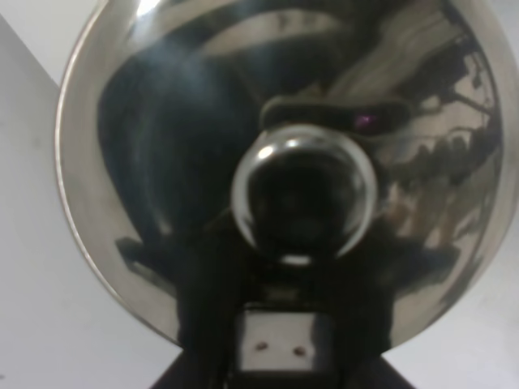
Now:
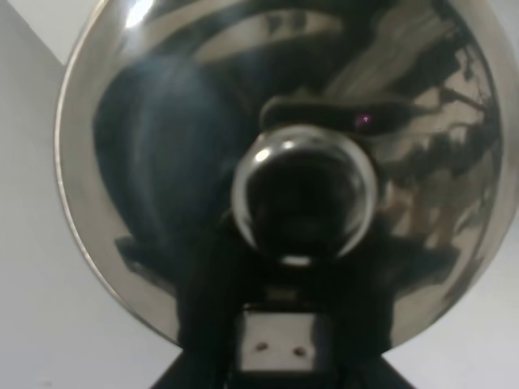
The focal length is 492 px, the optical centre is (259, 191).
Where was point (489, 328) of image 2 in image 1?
[445, 332]
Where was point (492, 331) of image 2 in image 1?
[448, 335]
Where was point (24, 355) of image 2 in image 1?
out of view
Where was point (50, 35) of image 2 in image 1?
[14, 16]
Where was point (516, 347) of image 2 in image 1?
[472, 352]
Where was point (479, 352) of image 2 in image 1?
[435, 357]
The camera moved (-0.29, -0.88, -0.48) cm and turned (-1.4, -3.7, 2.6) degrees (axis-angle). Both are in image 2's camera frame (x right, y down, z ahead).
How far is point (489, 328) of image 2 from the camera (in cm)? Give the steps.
Same point in image 1: (445, 332)
Lens distortion: small
With the camera's turn undone = (445, 332) rotated by (1.4, 3.7, -2.6) degrees = (487, 313)
Parallax in y = 313 - 328 = -15 px
Pixels from centre = 313 - 191 = 122 px
Depth = (focal length × move down - pixels from centre × move ahead) / parallax = (492 × (-0.88) - 122 × (-0.48)) / (-15) = (-432.96 - (-58.56)) / (-15) = -374.4 / (-15) = 25.0 cm
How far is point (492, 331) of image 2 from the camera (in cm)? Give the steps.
Same point in image 1: (448, 335)
Lens distortion: small
With the camera's turn undone = (448, 335) rotated by (1.4, 3.7, -2.6) degrees = (490, 316)
Parallax in y = 316 - 331 = -15 px
Pixels from centre = 316 - 191 = 125 px
Depth = (focal length × move down - pixels from centre × move ahead) / parallax = (492 × (-0.88) - 125 × (-0.48)) / (-15) = (-432.96 - (-60)) / (-15) = -372.96 / (-15) = 24.9 cm
